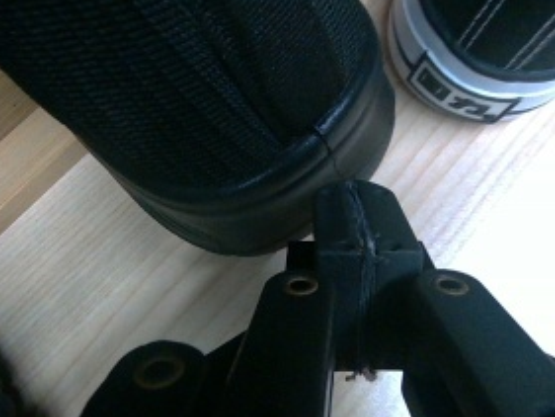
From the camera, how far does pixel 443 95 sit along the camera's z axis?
13.2 centimetres

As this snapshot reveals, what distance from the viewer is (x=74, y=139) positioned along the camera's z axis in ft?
0.524

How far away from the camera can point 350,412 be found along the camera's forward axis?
0.431 ft

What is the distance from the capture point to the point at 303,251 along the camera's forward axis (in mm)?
91

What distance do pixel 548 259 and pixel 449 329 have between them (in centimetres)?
9.7

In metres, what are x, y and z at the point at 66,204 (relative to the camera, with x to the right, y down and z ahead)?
(-0.075, -0.001, 0.160)

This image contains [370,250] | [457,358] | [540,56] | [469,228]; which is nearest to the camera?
[457,358]

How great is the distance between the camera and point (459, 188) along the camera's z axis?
0.144m

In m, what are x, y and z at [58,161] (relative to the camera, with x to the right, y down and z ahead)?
(-0.078, -0.017, 0.159)

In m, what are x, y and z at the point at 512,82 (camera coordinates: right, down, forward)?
(0.067, -0.036, 0.116)

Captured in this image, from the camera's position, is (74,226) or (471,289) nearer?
(471,289)

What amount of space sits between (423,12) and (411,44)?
0.011 m

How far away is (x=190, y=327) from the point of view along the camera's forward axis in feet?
0.472

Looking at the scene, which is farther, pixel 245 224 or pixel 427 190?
pixel 427 190

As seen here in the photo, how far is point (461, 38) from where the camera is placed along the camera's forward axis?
114mm

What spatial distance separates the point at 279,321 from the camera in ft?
0.216

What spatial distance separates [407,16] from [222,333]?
11.6 cm

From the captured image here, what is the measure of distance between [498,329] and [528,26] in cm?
7.9

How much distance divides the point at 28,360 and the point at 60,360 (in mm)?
11

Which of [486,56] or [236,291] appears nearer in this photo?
[486,56]

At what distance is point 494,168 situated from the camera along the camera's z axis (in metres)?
0.144

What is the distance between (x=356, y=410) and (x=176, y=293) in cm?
6.9

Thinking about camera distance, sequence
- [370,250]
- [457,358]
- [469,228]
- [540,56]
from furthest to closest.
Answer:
[469,228] → [540,56] → [370,250] → [457,358]
